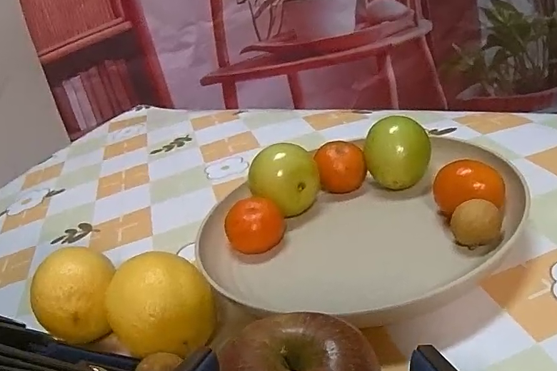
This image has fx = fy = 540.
Query: How wide should I open the fingers to get around the small tan fruit seen at (474,224)? Answer in a sentence.
Result: The estimated width of the small tan fruit seen at (474,224) is 28 mm.
Query: dist the beige plate seen at (371,256) to the small tan fruit seen at (474,224)? Answer in a sentence.
Result: The estimated distance from the small tan fruit seen at (474,224) to the beige plate seen at (371,256) is 63 mm.
